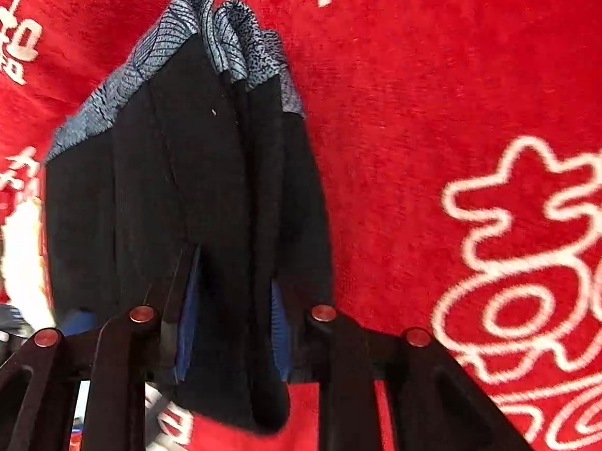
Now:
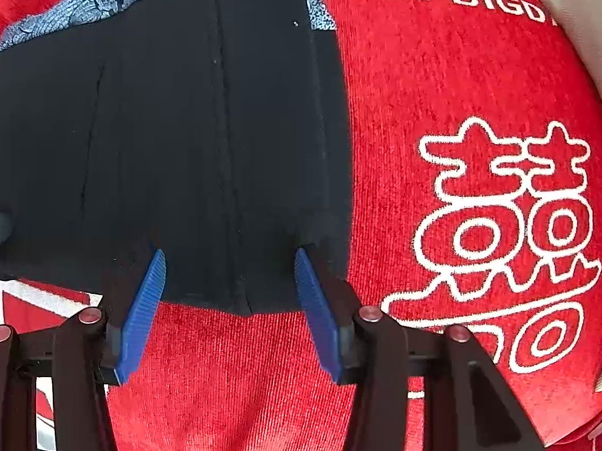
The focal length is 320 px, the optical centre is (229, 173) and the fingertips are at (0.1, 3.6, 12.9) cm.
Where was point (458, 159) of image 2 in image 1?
[499, 209]
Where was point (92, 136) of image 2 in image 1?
[116, 235]
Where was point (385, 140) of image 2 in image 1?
[399, 197]
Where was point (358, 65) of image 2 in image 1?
[362, 99]
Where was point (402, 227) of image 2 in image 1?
[420, 305]
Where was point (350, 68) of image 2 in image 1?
[352, 106]
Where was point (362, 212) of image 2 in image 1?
[375, 288]
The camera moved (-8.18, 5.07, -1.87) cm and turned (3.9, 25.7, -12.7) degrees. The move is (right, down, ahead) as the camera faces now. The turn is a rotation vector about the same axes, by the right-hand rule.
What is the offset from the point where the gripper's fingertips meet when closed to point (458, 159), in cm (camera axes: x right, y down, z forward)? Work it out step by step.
In image 1: (499, 209)
Lens distortion: large, but it has little effect on this depth
With the camera's turn undone = (499, 209) rotated by (-3.9, -25.7, 12.7) degrees = (301, 255)
Shift in x = 301 - 458 = -157 px
Pixels from centre = 301 - 229 = 72 px
Depth = (focal length × move right - pixels from centre × move ahead) / shift = (320 × (-8.18) - 72 × (-1.87)) / (-157) = (-2617.6 - (-134.64)) / (-157) = -2482.96 / (-157) = 15.8 cm
Right of the camera ≈ 14.0 cm
Down from the camera ≈ -0.8 cm
From the fingertips = (right, down, depth) - fingertips = (14.0, -0.8, 15.8) - (0.1, 3.6, 12.9) = (13.9, -4.4, 2.9) cm
Between the fingers? no
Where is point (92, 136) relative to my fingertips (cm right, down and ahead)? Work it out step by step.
In image 1: (116, 235)
Lens distortion: small
With the camera's turn undone = (116, 235) rotated by (-3.9, -25.7, 12.7) degrees = (-116, 228)
Shift in x = -116 - 92 = -208 px
Pixels from centre = -116 - 229 = -345 px
Depth = (focal length × move right - pixels from centre × move ahead) / shift = (320 × (-8.18) - (-345) × (-1.87)) / (-208) = (-2617.6 - 645.15) / (-208) = -3262.75 / (-208) = 15.7 cm
Right of the camera ≈ -7.2 cm
Down from the camera ≈ -1.9 cm
From the fingertips = (right, down, depth) - fingertips = (-7.2, -1.9, 15.7) - (0.1, 3.6, 12.9) = (-7.3, -5.5, 2.8) cm
Between the fingers? no
